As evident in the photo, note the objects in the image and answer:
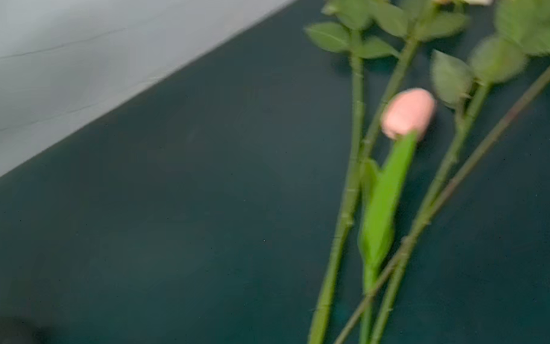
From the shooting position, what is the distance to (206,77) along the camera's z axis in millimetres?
554

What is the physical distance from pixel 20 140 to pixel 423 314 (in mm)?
699

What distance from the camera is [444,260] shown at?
278 millimetres

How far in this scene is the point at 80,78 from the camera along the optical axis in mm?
666

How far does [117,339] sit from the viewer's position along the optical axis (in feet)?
1.385

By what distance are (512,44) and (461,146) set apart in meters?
0.094

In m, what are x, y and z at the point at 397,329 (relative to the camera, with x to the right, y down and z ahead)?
(0.088, 0.104, 0.276)

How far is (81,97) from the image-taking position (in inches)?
27.37

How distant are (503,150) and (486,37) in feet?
0.364

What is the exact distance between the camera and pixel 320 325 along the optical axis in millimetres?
306

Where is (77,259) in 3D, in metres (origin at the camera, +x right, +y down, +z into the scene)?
(-0.219, 0.094, 0.515)

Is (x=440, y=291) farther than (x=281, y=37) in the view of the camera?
No

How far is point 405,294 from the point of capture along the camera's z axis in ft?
0.928

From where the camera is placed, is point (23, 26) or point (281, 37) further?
point (23, 26)

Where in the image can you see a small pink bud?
[408,111]

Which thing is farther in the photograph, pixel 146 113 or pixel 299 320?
pixel 146 113

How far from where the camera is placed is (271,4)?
55.9 cm

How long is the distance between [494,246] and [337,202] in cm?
13.4
